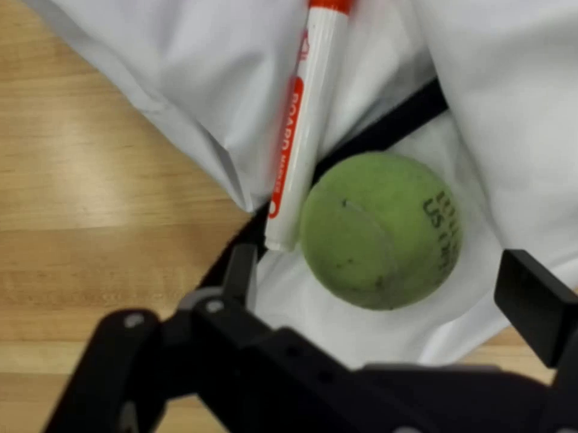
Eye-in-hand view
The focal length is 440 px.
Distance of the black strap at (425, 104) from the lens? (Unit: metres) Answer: Estimated at 0.176 metres.
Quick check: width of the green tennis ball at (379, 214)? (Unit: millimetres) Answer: 58 millimetres
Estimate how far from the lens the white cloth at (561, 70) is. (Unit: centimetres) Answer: Close to 15.6 centimetres.
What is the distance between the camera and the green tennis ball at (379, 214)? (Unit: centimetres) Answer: It's 15.1 centimetres away.
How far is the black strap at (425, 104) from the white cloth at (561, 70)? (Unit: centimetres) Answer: 4.7 centimetres
